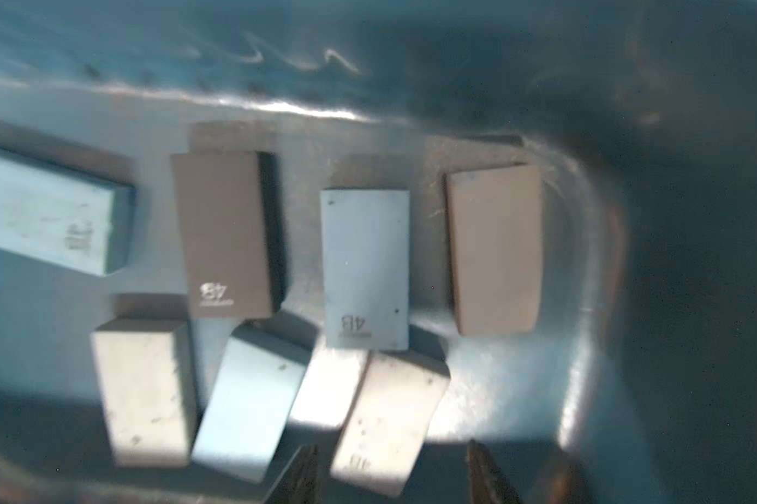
Prompt: What's the minimum gripper opening that fits around the pale grey eraser? Reply in plain English.
Response: Around 25 millimeters across.

Prompt: how long the pale grey eraser in real life
Reply in plain English.
Response: It's 46 millimeters long.

Prompt: Compute the depth of the pale grey eraser in camera coordinates. Reply in plain English.
Response: 115 millimeters or so.

